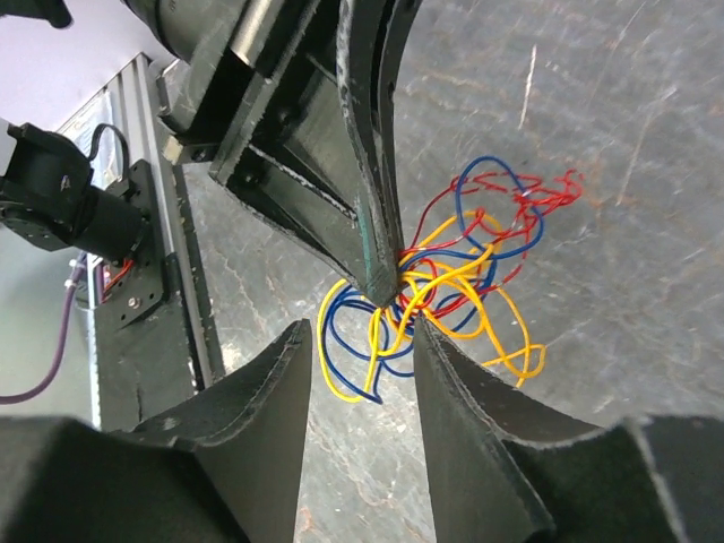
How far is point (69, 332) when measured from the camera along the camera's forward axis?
0.527 metres

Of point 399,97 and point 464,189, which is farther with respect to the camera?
point 399,97

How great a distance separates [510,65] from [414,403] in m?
0.255

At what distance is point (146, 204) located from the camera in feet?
1.712

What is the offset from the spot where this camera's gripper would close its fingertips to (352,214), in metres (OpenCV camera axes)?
(-0.004, -0.039, 0.038)

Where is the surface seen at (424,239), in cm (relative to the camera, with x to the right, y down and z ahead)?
(4.5, -2.3, 34.8)

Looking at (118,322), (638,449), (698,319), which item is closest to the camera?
(638,449)

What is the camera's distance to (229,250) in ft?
1.467

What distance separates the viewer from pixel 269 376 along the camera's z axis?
3.87 inches

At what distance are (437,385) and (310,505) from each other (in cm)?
26.5

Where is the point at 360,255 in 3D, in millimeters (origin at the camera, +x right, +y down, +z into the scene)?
(-1, -6, 192)

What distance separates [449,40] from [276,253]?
0.227 m

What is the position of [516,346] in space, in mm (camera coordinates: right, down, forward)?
(92, 45, 290)

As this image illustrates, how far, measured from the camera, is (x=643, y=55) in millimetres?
311

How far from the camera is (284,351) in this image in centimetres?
11.4

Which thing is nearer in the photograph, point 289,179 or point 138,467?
point 138,467

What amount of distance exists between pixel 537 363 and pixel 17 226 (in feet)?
1.386

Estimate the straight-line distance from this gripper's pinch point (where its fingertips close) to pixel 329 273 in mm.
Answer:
232

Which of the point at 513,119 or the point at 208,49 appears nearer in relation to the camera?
the point at 208,49

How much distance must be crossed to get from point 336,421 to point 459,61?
290mm

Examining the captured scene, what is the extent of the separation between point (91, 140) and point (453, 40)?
1.660ft

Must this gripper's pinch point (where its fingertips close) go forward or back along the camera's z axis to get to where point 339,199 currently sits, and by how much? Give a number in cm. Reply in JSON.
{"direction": "forward", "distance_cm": 3.9}

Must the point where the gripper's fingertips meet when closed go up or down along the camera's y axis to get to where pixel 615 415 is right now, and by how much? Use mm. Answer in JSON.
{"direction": "down", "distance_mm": 58}

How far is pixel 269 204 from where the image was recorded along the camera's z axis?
20.0 cm

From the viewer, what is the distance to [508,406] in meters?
0.082

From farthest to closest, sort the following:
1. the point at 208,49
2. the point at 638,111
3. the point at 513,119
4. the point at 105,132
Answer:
the point at 105,132, the point at 513,119, the point at 638,111, the point at 208,49

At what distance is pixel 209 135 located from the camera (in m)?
0.182
